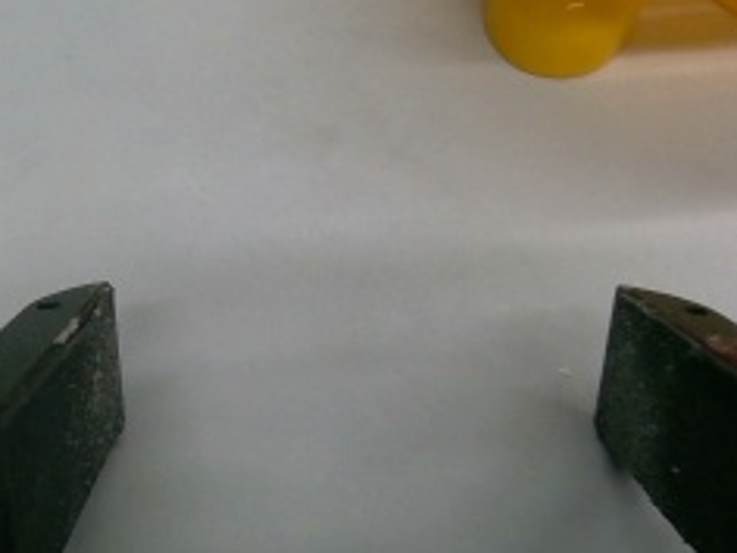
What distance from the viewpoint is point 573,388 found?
97 millimetres

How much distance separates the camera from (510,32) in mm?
139

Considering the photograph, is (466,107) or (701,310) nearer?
(701,310)

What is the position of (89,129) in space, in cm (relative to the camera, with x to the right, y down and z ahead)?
(-5.3, -2.8, 12.3)

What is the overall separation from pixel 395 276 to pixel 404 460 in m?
0.031

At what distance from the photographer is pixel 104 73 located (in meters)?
0.130

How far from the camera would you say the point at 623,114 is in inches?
5.41

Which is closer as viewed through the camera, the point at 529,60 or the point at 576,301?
the point at 576,301

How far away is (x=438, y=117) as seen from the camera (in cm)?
13.3

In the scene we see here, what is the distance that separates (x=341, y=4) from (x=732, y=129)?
8.2 cm

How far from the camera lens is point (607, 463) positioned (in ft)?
0.299

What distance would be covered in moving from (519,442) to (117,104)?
0.094 meters

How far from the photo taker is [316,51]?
0.454 feet

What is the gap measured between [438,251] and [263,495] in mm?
50

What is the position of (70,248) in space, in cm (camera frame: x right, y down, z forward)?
(-5.0, -0.5, 11.0)

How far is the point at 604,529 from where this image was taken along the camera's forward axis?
3.41 inches

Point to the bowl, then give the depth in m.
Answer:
(635,1), 0.136 m
